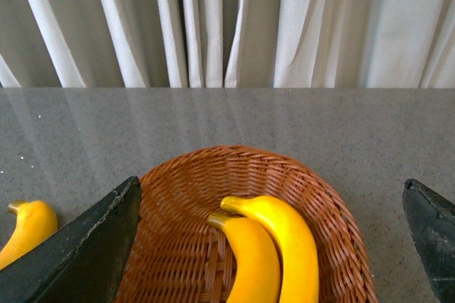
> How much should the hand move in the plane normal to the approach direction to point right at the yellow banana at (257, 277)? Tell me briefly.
You'd move 0.001 metres to the right and 0.175 metres down.
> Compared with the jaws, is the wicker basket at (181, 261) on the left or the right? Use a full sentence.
Compared with the jaws, the wicker basket is off to the left.
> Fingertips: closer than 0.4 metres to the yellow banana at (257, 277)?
yes
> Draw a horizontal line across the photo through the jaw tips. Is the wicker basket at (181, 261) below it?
Yes.
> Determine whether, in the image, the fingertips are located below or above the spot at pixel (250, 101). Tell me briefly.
In the image, the fingertips are below the spot at pixel (250, 101).
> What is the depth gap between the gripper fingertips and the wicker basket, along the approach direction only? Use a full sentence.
Depth-wise, along the approach, the wicker basket lies in front of the fingers by 0.125 metres.
